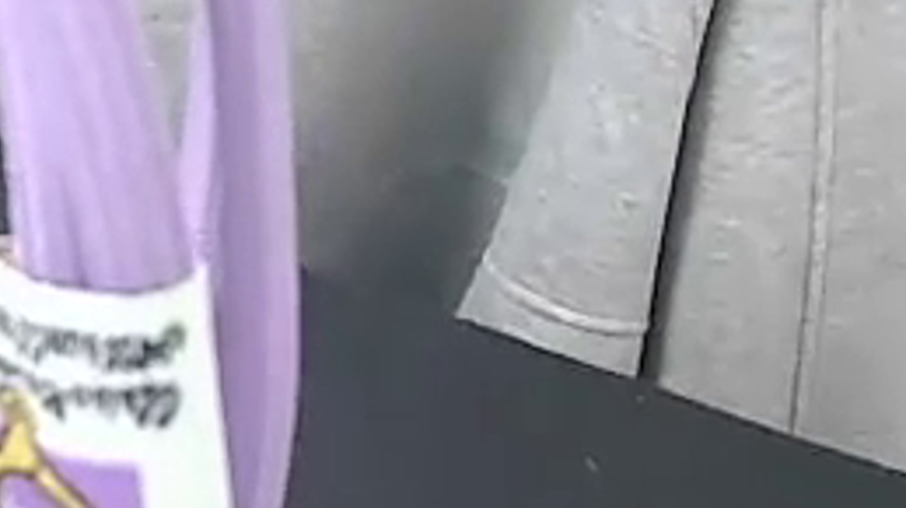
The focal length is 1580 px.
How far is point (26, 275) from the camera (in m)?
0.111
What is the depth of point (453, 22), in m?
0.560
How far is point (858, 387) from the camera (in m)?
0.583
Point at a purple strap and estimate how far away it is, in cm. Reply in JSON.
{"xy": [117, 211], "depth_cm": 11.1}
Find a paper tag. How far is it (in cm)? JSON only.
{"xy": [22, 429], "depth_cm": 11.5}
